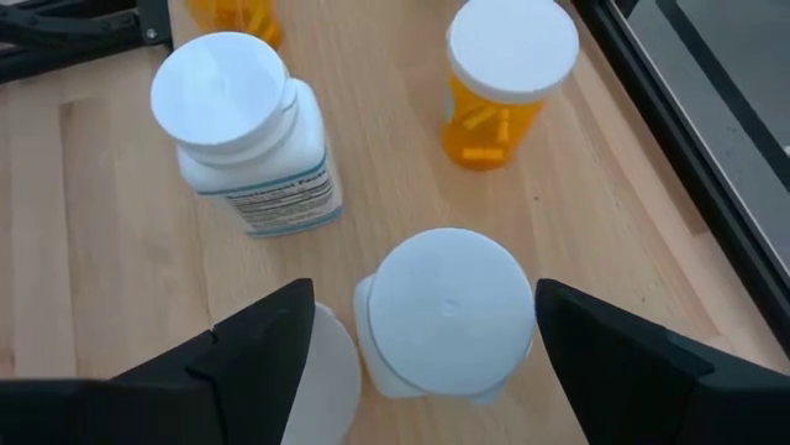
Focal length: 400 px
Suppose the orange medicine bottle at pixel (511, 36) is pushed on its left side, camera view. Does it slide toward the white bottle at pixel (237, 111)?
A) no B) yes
A)
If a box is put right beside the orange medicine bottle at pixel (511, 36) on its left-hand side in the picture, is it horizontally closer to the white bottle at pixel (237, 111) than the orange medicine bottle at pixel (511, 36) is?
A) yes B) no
A)
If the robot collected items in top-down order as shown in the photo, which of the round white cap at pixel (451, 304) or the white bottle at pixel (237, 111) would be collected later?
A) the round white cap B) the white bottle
A)
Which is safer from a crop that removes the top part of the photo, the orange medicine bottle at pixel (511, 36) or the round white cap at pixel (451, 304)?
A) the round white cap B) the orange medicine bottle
A)
